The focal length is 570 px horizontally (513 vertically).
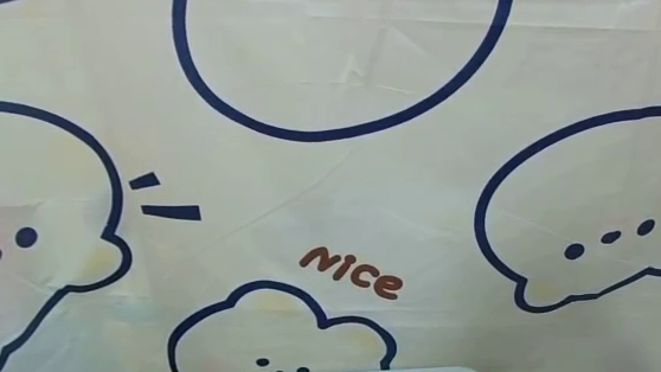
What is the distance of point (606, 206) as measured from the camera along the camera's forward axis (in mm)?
505

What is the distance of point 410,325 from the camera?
604mm

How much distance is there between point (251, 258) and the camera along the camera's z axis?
1.959 ft

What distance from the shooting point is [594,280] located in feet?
1.80

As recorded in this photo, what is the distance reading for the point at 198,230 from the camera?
59.8 centimetres

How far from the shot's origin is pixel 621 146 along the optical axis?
47.7 centimetres

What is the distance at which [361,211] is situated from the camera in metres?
0.56

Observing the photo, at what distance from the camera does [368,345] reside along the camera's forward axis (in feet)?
2.05
